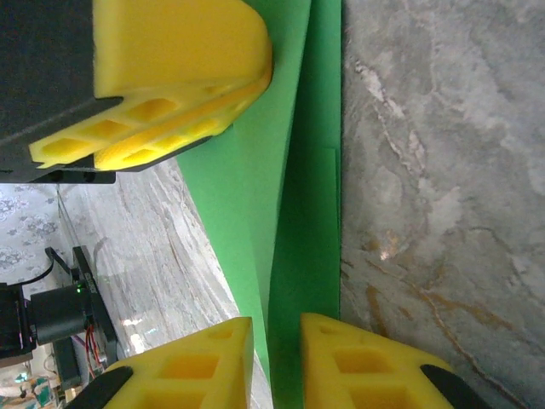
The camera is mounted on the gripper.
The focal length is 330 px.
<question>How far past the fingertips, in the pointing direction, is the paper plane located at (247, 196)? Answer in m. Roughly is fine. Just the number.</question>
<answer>0.03</answer>
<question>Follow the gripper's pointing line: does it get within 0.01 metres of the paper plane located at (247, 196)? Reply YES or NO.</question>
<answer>NO</answer>
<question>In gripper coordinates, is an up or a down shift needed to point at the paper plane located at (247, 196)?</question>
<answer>up</answer>
